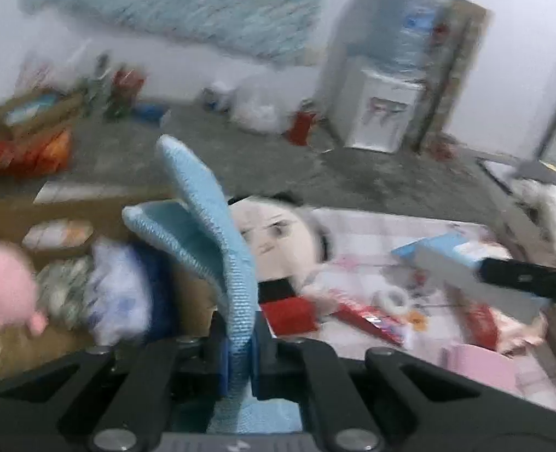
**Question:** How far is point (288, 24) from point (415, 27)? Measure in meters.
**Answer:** 0.5

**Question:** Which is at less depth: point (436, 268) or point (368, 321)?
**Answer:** point (436, 268)

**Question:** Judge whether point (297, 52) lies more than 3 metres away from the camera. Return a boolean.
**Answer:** false

